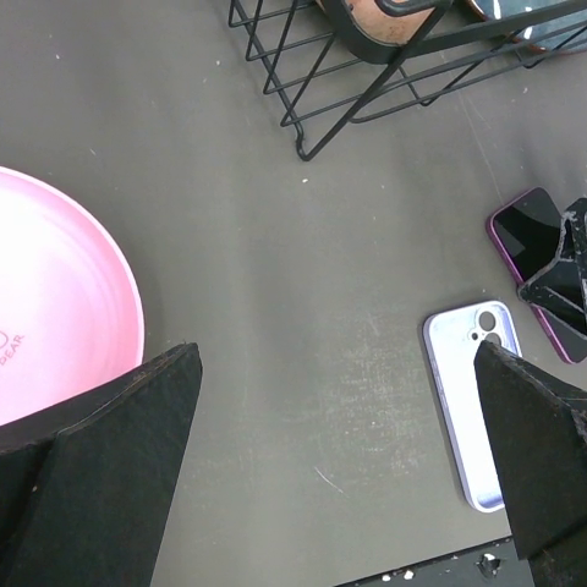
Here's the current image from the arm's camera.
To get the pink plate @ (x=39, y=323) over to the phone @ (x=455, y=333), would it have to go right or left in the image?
Right

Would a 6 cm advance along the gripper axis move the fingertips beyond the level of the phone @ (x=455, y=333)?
No

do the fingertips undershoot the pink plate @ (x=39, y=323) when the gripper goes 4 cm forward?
Yes

